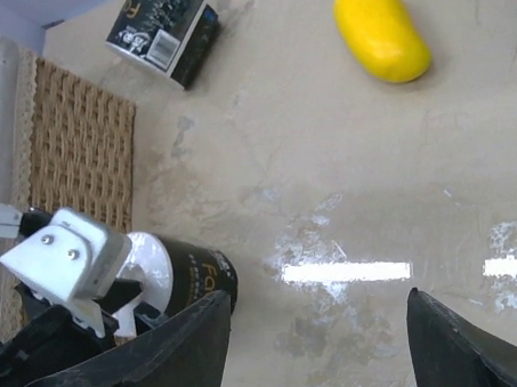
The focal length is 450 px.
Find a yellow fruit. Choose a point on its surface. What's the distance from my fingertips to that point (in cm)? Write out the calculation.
Where the fingertips would meet: pixel (316, 300), depth ≈ 14.9 cm
Yellow fruit: pixel (376, 25), depth ≈ 40.6 cm
Ahead = object depth - fingertip depth = 40.6 - 14.9 = 25.7 cm
Right of the fingertips ≈ 5.2 cm
Down from the fingertips ≈ -21.9 cm
Distance = √(ahead² + right² + down²) = √(25.7² + 5.2² + (-21.9)²) = 34.2 cm
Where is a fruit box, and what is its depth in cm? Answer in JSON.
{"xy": [58, 134], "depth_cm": 51.4}
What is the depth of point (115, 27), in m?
0.514
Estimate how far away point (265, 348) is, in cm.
46.4
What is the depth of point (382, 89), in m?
0.450
